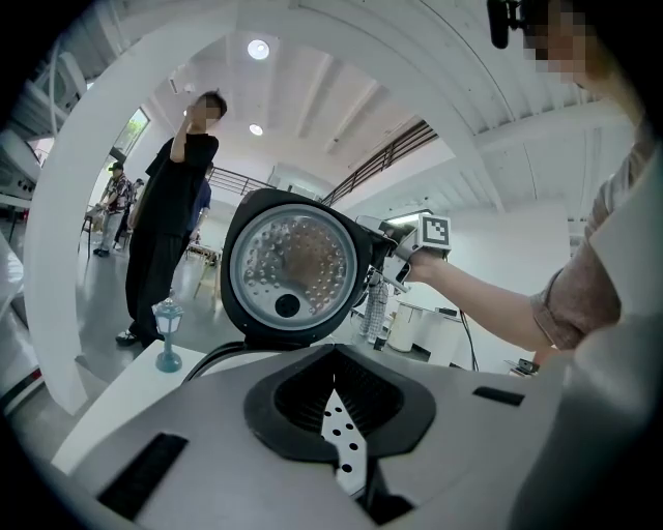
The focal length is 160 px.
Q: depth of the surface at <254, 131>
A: around 428 cm
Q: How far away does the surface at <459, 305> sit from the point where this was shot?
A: around 25 cm
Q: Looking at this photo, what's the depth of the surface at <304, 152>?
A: around 601 cm
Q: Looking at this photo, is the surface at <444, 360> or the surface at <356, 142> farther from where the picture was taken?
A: the surface at <356, 142>
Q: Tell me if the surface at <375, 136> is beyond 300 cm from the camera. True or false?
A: true
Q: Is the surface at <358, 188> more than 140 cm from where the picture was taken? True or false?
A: true
